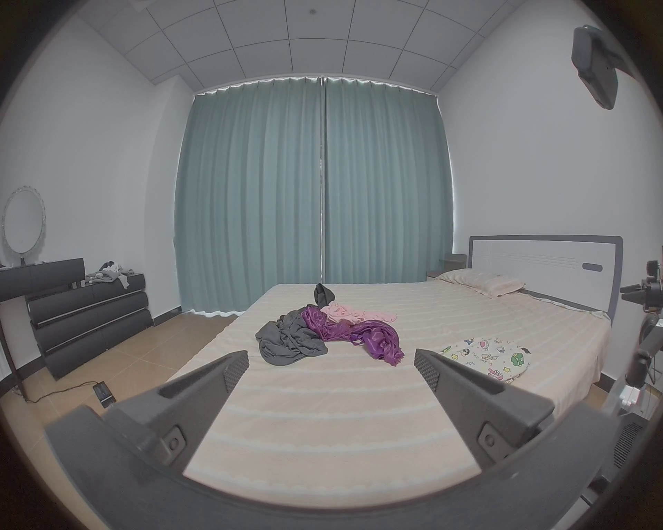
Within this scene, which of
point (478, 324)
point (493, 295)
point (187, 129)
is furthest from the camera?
point (187, 129)

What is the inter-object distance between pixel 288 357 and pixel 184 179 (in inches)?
91.03

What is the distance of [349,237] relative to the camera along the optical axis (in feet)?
5.953

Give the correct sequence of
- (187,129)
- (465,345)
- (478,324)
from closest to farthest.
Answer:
(465,345) < (478,324) < (187,129)

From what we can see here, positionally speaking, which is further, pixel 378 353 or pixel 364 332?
pixel 364 332

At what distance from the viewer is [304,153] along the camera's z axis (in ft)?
5.515

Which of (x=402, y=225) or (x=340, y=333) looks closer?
(x=340, y=333)

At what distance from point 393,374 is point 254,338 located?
19.48 inches

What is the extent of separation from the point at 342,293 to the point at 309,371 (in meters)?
0.837

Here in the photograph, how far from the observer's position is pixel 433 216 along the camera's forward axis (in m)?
1.873

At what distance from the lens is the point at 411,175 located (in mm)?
1781

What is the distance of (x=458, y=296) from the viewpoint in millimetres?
1055

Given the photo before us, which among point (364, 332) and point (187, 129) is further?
point (187, 129)

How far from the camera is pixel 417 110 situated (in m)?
1.683

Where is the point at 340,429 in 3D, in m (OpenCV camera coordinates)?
(0.020, 0.309, 0.263)

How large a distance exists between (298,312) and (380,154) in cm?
186.8

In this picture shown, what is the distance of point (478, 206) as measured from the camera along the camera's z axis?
1.452 metres

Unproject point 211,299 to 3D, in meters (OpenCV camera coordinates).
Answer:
(-1.358, 0.393, 1.802)

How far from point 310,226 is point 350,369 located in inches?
59.10

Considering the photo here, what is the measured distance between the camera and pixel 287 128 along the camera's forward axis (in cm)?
162.9

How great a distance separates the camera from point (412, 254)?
74.69 inches

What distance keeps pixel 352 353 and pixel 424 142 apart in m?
2.385

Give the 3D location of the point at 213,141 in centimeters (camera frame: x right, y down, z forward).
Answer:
(-134.5, -143.1, 158.3)
